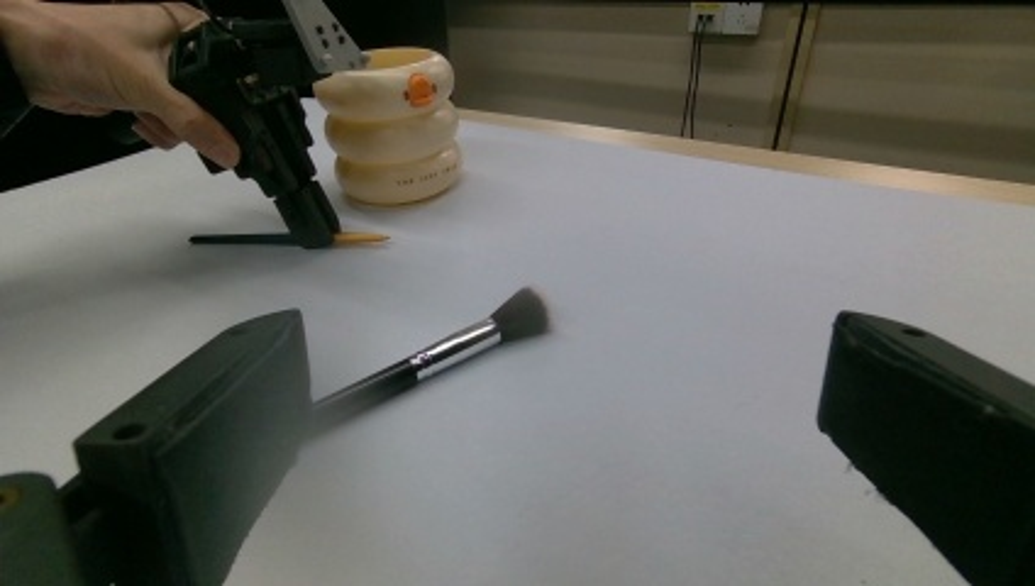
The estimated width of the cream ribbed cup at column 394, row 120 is 9.8 cm.
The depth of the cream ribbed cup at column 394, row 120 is 36.9 cm.
